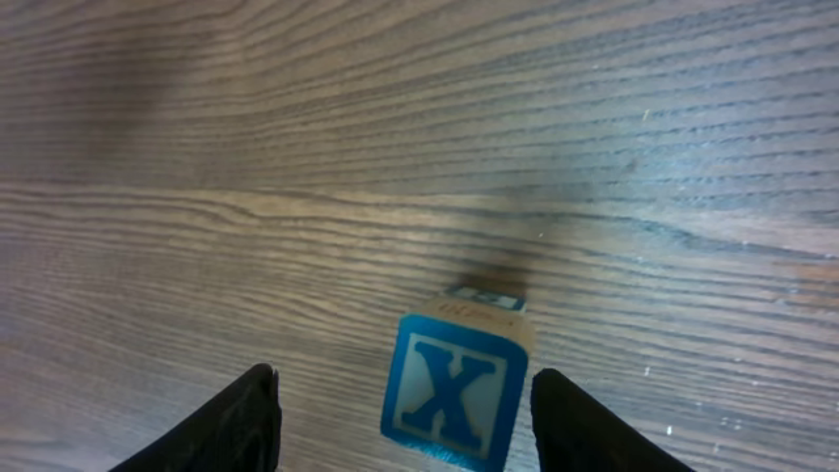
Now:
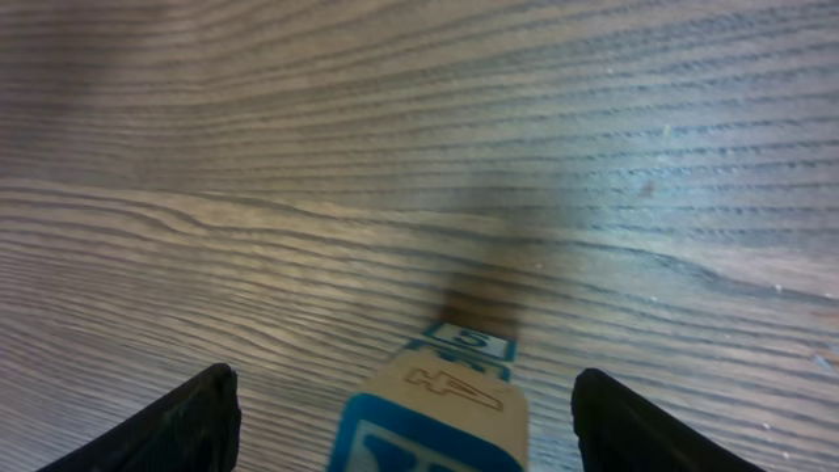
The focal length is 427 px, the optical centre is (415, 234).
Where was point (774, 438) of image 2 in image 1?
[744, 369]
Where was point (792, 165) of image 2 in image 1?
[752, 139]
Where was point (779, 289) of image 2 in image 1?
[745, 244]
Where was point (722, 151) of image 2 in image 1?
[694, 130]
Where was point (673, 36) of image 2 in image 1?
[648, 34]
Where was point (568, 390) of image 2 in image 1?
[567, 338]
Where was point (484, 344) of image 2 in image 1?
[497, 300]
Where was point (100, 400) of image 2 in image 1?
[176, 368]
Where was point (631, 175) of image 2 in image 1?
[617, 154]
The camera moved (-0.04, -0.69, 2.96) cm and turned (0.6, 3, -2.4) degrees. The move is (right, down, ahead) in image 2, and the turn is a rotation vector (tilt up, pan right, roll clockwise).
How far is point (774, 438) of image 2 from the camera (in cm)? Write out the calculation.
Match in image 1: (744, 369)
Lens distortion: small
Corrected for the turn = (744, 369) rotated by (-0.6, -3, 2.4) degrees = (705, 382)
Disparity in x = 705 − 774 = -69 px
Pixels from centre = 705 − 415 = 290 px
Depth = (focal length × move right − pixels from centre × move ahead) / disparity = (427 × (-0.04) − 290 × 2.96) / (-69) = (-17.08 − 858.4) / (-69) = -875.48 / (-69) = 12.7 cm
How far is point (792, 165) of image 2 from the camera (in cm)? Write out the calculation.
Match in image 1: (752, 139)
Lens distortion: small
Corrected for the turn = (752, 139) rotated by (-0.6, -3, 2.4) degrees = (720, 160)
Disparity in x = 720 − 792 = -72 px
Pixels from centre = 720 − 415 = 305 px
Depth = (focal length × move right − pixels from centre × move ahead) / disparity = (427 × (-0.04) − 305 × 2.96) / (-72) = (-17.08 − 902.8) / (-72) = -919.88 / (-72) = 12.8 cm
